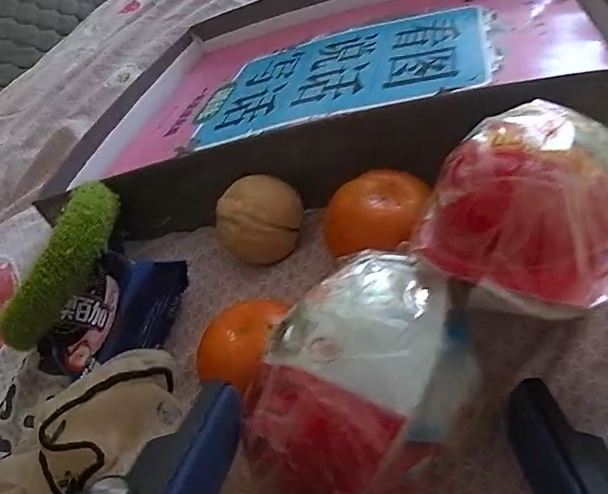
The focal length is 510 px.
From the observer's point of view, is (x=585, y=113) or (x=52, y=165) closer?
(x=585, y=113)

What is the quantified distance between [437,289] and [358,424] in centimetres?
3.3

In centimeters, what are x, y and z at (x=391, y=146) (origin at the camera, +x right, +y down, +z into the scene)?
(3.0, -3.5, 17.1)

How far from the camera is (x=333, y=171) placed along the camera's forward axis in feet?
0.604

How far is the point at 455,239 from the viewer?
0.335ft

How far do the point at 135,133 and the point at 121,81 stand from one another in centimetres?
12.8

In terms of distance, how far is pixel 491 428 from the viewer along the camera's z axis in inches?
4.49

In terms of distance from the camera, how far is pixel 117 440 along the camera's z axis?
115 mm

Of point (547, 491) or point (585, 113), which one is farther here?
point (585, 113)

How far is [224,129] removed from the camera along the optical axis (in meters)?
0.276

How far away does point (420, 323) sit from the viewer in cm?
9.8

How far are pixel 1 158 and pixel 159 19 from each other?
9.07 inches

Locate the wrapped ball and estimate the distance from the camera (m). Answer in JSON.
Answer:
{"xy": [358, 381], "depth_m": 0.093}

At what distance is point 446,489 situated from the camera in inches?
4.28

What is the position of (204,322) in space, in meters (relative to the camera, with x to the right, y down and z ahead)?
(-0.037, 0.028, 0.182)

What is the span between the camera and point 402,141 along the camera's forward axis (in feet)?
0.552

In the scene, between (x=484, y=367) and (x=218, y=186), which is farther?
(x=218, y=186)

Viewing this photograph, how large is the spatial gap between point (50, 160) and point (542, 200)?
392 mm
